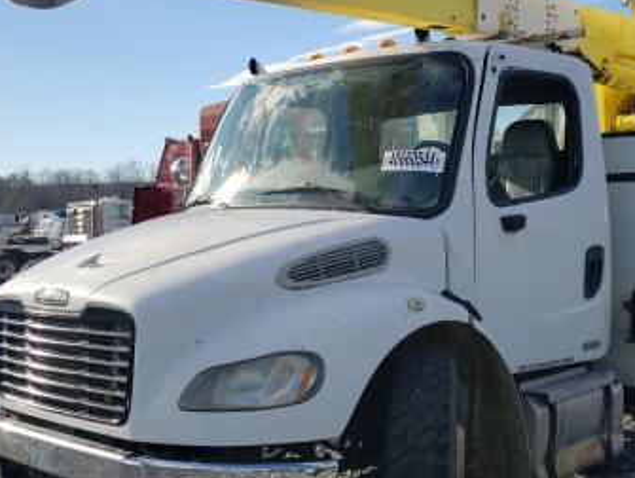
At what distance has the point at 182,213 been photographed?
4844mm

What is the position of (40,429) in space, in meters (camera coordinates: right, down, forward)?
(-1.13, 0.78, 3.88)

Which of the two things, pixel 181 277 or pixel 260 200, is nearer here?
pixel 181 277

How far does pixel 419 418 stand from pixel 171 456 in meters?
0.97

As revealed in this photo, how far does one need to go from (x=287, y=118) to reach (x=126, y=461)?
2115 mm

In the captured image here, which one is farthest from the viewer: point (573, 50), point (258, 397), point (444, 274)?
point (573, 50)

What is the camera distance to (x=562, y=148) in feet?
15.8

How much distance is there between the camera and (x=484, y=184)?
4.23 metres

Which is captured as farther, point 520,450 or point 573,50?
point 573,50

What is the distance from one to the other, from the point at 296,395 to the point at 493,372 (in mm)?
1167

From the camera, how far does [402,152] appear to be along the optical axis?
14.0 feet

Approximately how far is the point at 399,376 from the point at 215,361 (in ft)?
2.64

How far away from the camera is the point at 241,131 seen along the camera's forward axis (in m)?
5.06

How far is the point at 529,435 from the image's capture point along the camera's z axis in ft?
13.7

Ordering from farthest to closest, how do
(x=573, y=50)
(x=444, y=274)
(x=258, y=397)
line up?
(x=573, y=50) → (x=444, y=274) → (x=258, y=397)

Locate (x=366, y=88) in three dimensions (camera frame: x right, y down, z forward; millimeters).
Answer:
(253, -775, 4556)

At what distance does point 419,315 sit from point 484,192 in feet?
2.68

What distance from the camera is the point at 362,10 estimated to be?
5.70m

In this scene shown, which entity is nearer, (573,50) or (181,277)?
(181,277)

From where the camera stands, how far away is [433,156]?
419 centimetres

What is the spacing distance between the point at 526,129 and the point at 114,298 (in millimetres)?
2345

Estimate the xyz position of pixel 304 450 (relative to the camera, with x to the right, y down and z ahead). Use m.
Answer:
(-0.05, 0.81, 3.55)

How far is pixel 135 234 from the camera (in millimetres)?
4436
